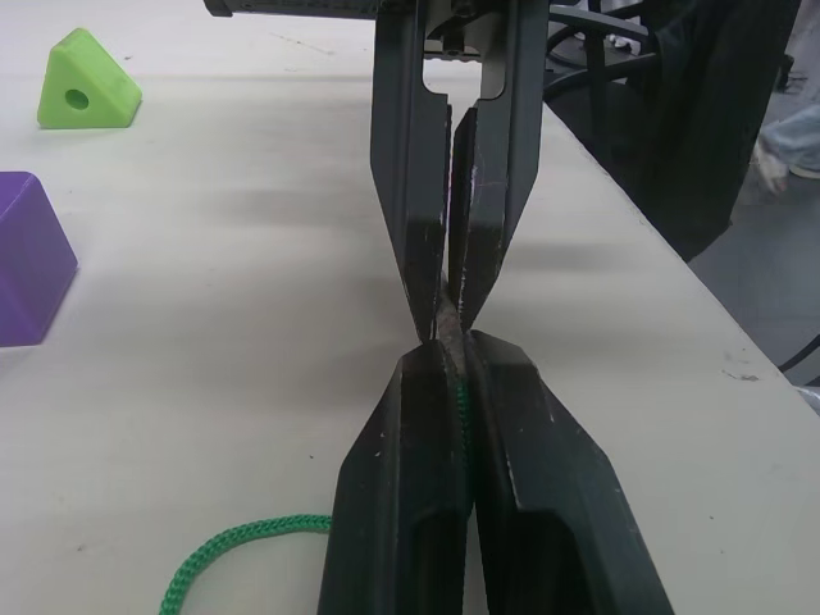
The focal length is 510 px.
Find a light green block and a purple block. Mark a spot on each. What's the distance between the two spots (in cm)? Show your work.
Light green block: pixel (90, 92), depth ≈ 19.2 cm
Purple block: pixel (39, 262), depth ≈ 11.6 cm
Difference in the image plane ≈ 8.0 cm
Depth difference = 19.2 - 11.6 = 7.6 cm
Straight-line distance = √(difference in the image plane² + depth difference²) = √(8.0² + 7.6²) = 11.0 cm
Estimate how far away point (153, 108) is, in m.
0.223
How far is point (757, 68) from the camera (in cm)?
77.4
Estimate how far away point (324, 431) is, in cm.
10.2
